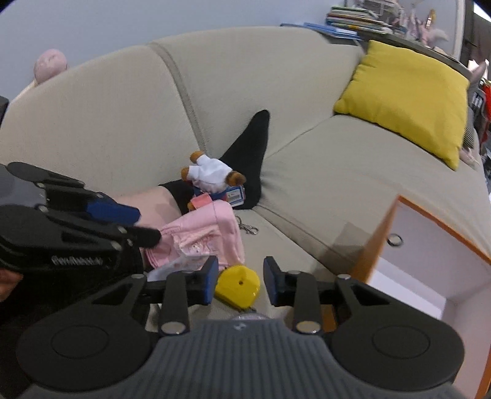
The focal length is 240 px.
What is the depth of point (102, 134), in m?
0.284
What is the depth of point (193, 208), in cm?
27.2
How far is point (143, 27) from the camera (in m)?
0.391
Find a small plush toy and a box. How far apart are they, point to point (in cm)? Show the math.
Small plush toy: pixel (210, 176), depth ≈ 26.8 cm
Box: pixel (413, 258), depth ≈ 25.8 cm
Gap across the image ≈ 29.7 cm
Depth gap = 26.8 − 25.8 = 1.0 cm
Total distance = √(gap across the image² + depth gap²) = √(29.7² + 1.0²) = 29.7 cm
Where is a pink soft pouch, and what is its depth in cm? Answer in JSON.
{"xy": [208, 230], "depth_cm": 25.7}
